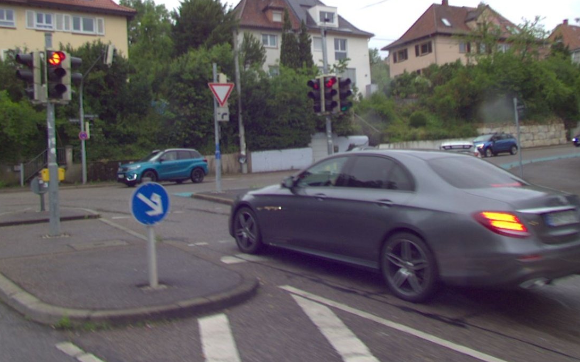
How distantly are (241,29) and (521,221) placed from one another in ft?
146

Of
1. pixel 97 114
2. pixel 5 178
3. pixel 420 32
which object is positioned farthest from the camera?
pixel 420 32

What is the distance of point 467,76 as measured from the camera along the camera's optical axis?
51575 millimetres

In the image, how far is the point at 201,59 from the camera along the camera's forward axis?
33.3m

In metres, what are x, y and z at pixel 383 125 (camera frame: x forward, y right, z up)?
(45.20, 7.96, 4.63)

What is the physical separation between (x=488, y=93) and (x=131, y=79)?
112 ft

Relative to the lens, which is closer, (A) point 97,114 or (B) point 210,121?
(A) point 97,114

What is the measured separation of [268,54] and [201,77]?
15.4m

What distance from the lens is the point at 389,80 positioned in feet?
216

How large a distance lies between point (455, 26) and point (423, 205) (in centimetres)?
6322

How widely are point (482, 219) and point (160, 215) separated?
9.24 meters

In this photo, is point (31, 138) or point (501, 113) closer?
point (31, 138)

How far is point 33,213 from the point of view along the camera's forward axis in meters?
13.4

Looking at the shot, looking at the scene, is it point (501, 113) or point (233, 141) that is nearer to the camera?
point (233, 141)

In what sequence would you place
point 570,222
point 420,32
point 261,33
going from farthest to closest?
point 420,32, point 261,33, point 570,222

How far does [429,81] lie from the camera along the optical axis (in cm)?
5976

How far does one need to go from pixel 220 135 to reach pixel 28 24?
638 inches

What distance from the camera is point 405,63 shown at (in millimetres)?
63078

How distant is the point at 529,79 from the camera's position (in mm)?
52546

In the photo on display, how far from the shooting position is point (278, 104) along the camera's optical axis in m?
36.3

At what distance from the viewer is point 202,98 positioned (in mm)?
34946

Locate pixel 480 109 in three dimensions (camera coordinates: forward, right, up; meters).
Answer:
(48.57, 17.36, 6.36)

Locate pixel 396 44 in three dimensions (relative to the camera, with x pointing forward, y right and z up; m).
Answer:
(64.78, 13.09, 16.36)
